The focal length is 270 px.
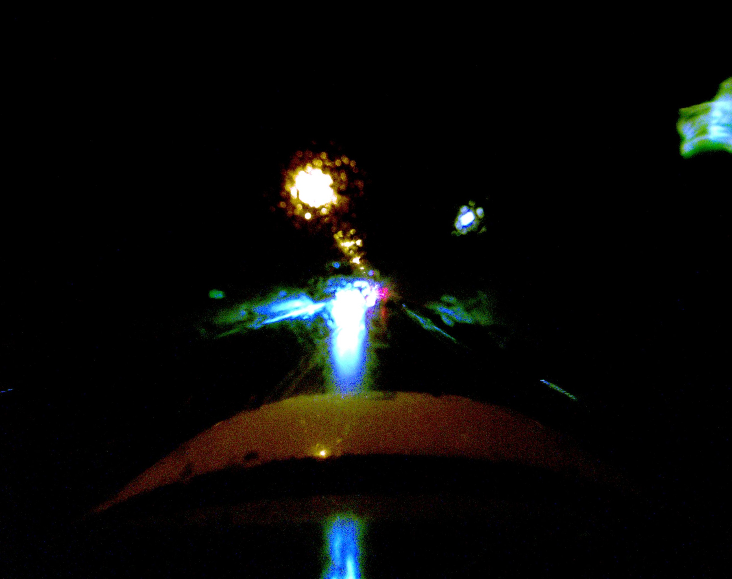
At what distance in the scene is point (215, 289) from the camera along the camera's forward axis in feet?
37.8

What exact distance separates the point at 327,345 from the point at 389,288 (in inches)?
761

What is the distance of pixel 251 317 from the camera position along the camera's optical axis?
14.2 metres

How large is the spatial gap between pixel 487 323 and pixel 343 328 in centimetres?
520

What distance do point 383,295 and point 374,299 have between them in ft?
3.27

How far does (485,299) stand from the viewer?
939 centimetres

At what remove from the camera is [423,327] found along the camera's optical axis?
416 inches

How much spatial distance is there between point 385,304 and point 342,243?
29.3 ft

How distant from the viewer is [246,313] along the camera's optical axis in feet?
45.8

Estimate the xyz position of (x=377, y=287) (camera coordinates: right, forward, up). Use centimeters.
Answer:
(62, 2660, 5)

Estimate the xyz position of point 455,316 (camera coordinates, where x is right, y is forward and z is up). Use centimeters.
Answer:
(380, 1231, -127)

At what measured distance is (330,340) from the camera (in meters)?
8.26

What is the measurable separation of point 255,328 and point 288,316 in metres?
4.56

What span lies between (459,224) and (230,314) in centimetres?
1043

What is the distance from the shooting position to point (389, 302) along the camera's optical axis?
2661cm

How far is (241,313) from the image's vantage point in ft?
43.5

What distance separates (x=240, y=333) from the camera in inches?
392

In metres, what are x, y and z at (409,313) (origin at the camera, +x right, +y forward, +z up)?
(2.30, 16.27, -1.52)
